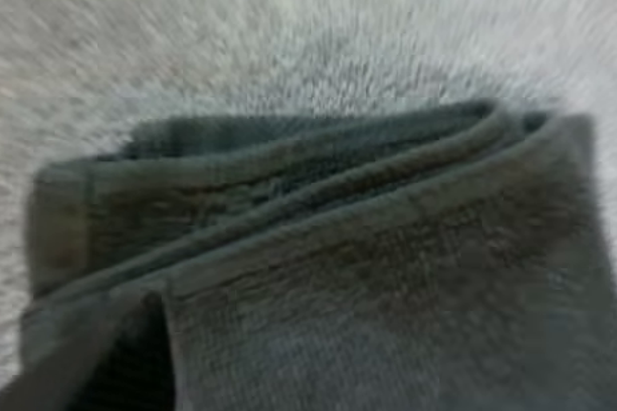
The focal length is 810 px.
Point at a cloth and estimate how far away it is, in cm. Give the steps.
Location: (385, 275)
Opposite edges: (31, 269), (610, 269)
Apparent size = 610 − 31 = 579 px
Actual size ≈ 14.5 cm
Depth = focal length × actual size ÷ apparent size = 810 × 14.5 ÷ 579 = 20.3 cm
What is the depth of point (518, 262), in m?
0.198
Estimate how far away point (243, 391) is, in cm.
20.4
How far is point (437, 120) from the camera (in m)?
0.213
